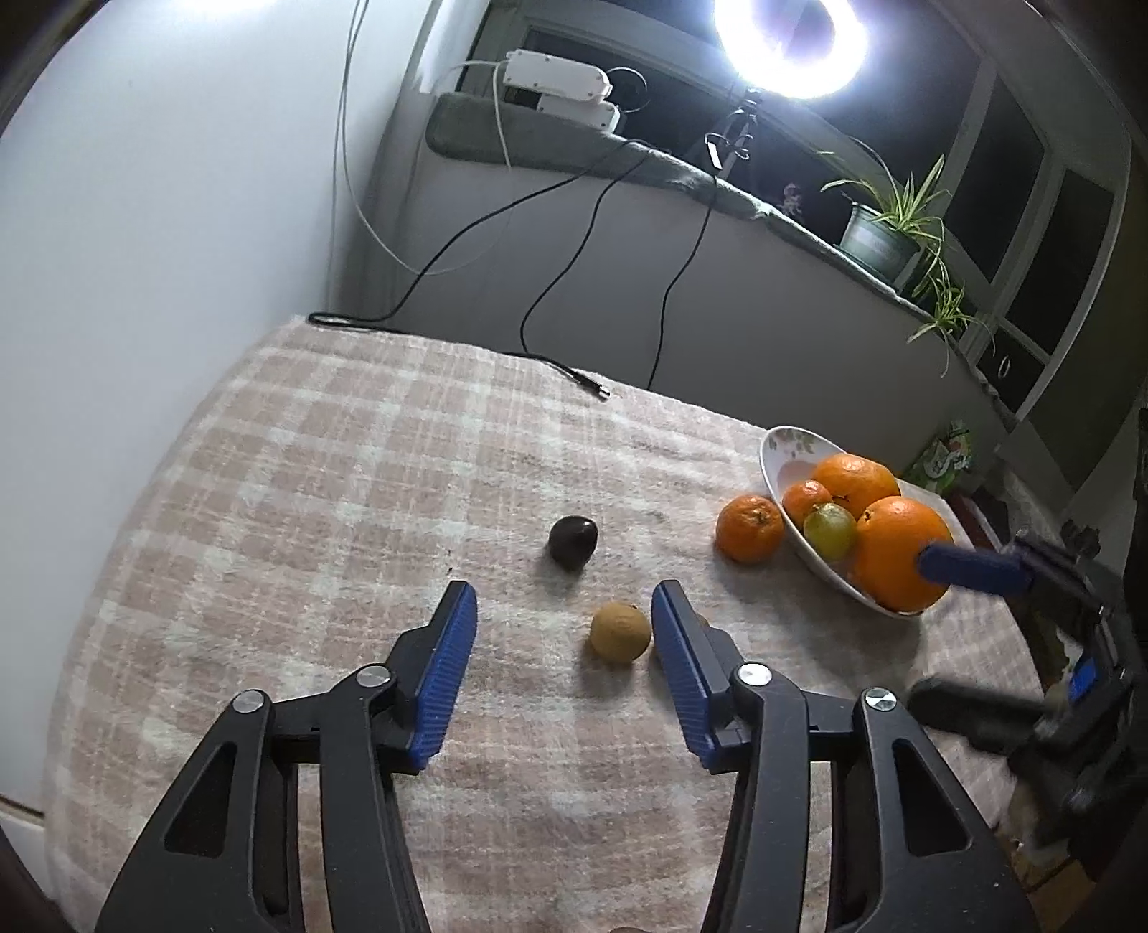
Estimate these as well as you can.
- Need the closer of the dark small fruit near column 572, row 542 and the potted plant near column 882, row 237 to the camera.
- The dark small fruit.
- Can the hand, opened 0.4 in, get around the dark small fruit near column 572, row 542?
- No.
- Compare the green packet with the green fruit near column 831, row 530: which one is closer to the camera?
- The green fruit.
